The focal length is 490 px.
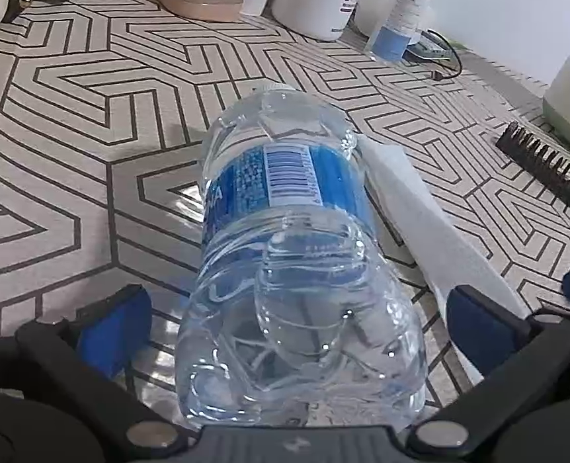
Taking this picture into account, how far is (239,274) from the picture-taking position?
0.136 meters

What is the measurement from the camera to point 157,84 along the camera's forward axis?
30.2cm

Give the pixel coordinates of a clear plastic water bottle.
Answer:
(288, 232)

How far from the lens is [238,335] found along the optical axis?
129 millimetres

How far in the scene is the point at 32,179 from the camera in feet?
0.665

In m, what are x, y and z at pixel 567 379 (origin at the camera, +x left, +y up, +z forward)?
(-0.054, -0.030, 0.083)

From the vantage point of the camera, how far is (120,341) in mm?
126

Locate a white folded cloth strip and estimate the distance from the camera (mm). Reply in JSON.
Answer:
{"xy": [421, 217], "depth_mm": 270}

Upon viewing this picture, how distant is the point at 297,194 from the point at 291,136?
1.52 inches

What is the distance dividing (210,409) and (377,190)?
0.631 feet

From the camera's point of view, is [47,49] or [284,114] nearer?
[284,114]

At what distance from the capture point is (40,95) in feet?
0.810

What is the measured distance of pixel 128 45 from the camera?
327 mm

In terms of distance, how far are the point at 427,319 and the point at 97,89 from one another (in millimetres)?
221

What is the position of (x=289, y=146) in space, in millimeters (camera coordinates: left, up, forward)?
(-2, 31, 183)

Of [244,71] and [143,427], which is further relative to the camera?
[244,71]

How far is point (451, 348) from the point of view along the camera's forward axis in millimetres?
215

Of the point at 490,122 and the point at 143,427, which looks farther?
the point at 490,122

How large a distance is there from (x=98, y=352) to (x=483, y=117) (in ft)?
1.644
